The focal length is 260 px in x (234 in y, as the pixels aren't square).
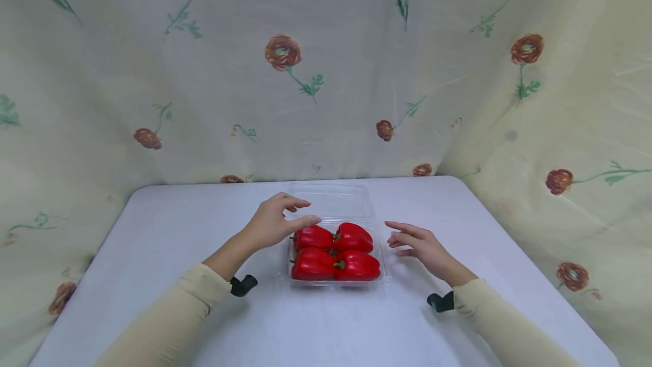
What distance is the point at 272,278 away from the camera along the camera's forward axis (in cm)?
54.3

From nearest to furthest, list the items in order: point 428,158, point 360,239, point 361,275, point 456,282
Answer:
point 456,282 → point 361,275 → point 360,239 → point 428,158

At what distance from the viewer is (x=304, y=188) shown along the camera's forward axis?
75.0 centimetres

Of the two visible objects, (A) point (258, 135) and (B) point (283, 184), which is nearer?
(A) point (258, 135)

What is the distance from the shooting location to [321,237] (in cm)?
56.9

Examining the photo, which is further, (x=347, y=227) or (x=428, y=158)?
(x=428, y=158)

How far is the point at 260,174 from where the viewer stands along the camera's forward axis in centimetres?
77.5

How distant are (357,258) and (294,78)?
0.443 metres

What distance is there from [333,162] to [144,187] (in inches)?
21.22

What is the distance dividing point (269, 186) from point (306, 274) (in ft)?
1.073

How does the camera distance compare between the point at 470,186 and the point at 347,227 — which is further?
the point at 470,186

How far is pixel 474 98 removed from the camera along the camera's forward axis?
672 mm

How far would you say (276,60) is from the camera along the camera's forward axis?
524mm

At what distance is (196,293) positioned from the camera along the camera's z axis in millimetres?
352

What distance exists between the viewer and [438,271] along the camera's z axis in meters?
0.479

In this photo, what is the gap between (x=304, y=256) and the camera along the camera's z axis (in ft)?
1.713

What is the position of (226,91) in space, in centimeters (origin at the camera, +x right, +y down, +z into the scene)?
(-19.9, -22.0, 56.3)

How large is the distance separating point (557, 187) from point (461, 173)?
28.7cm

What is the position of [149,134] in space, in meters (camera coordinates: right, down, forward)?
(-0.399, -0.126, 0.615)

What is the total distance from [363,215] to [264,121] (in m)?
0.360

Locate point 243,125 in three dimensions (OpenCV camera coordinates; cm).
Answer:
(-18.4, -15.4, 63.9)

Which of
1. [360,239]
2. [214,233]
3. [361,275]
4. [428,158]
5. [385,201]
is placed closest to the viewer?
[361,275]

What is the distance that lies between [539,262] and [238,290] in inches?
28.66
